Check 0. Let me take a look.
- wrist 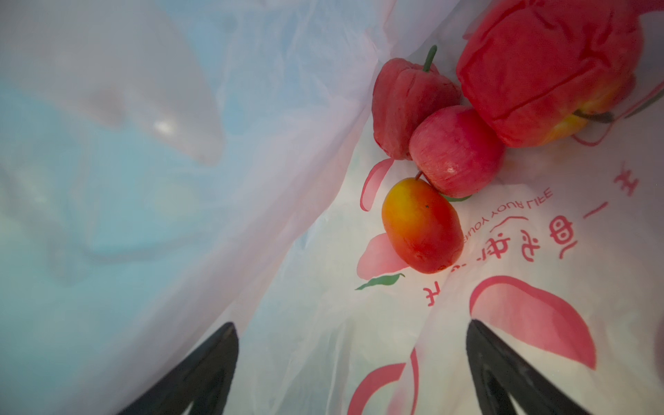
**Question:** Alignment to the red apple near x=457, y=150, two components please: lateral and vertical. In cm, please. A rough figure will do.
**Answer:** right by 7, then up by 5

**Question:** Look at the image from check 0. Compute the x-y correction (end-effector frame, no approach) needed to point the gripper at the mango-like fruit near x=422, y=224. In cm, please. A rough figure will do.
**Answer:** right by 5, then up by 0

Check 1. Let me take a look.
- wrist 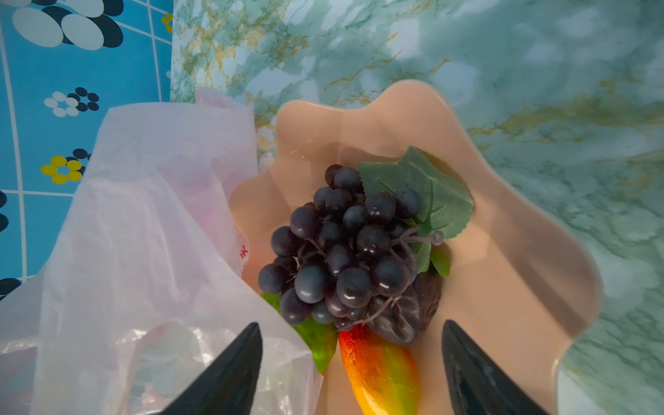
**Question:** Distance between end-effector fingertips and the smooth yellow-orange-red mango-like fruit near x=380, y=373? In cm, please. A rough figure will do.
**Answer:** 8

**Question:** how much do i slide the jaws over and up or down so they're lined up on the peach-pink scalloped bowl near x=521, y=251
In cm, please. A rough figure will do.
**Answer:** right by 8, then up by 2

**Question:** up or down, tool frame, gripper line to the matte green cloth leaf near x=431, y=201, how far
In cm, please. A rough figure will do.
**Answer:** up by 3

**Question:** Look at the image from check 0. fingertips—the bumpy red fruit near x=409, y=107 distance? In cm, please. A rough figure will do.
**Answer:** 15

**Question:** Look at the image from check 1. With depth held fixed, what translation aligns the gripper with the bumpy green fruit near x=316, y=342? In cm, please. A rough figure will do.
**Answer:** left by 2, then down by 7

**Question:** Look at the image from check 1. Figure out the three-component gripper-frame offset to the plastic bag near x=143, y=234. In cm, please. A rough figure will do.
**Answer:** left by 10, then up by 2, then forward by 3

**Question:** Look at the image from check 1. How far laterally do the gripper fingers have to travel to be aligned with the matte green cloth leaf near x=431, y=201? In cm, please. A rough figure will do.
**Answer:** right by 5

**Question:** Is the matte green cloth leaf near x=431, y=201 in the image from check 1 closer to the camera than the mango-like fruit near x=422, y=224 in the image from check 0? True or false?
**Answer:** true

